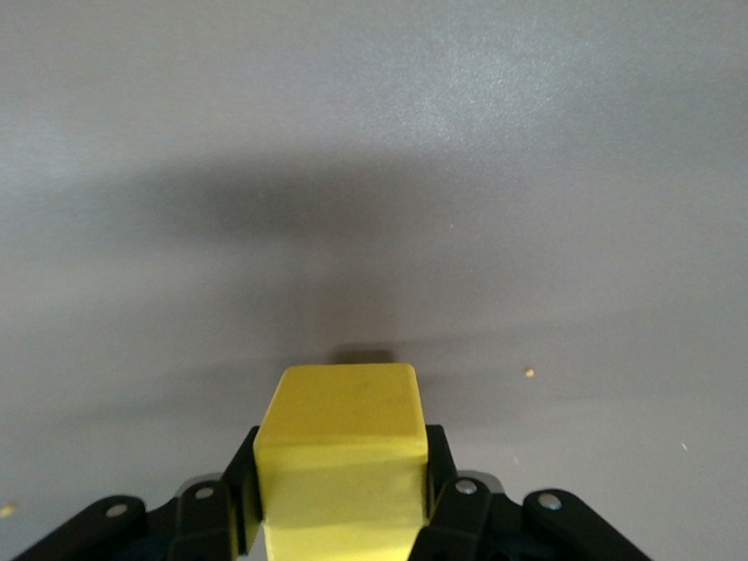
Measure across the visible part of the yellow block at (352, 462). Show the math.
Physical span: about 4.7 cm
Edges: (256, 462), (426, 462)
Span in the image = 426 - 256 = 170 px
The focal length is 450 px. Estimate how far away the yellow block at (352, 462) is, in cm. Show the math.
Distance from the camera = focal length * physical span / span in the image = 450 * 4.7 / 170 = 12.4 cm
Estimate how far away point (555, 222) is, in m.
0.17
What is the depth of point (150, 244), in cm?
17.6
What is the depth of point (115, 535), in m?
0.10
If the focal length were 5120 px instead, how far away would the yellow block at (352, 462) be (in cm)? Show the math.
Distance from the camera = focal length * physical span / span in the image = 5120 * 4.7 / 170 = 141.6 cm
